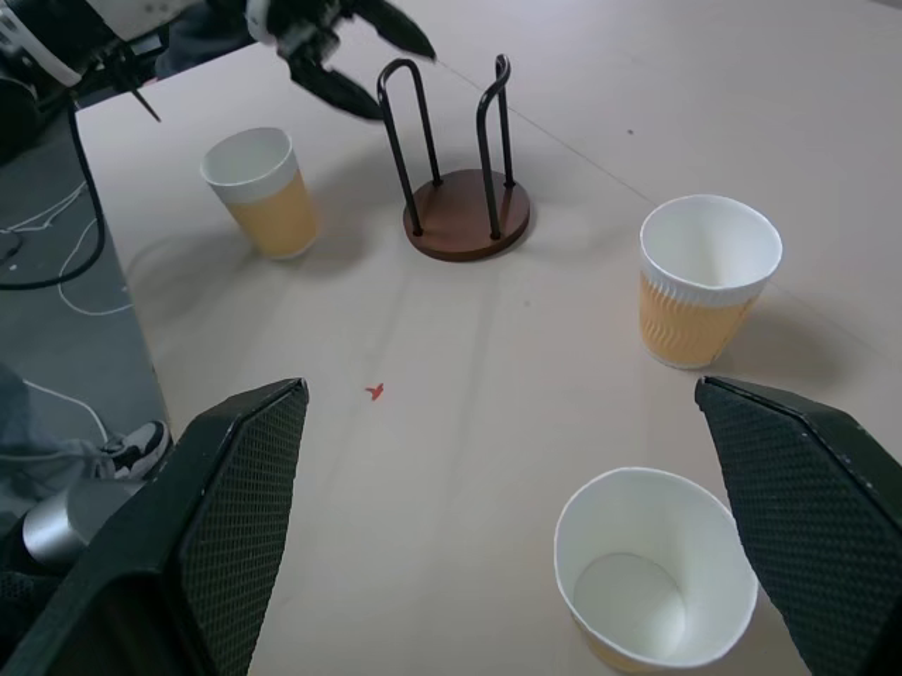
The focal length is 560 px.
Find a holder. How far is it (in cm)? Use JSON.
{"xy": [448, 224], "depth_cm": 44.2}
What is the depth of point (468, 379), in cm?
36.0
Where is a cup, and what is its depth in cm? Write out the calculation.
Pixel: (712, 252)
Edges: (711, 196), (711, 362)
Apparent size = 362 − 196 = 166 px
Actual size ≈ 9.8 cm
Depth = focal length × actual size ÷ apparent size = 560 × 9.8 ÷ 166 = 33.1 cm
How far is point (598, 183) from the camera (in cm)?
45.8
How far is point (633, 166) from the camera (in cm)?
46.6
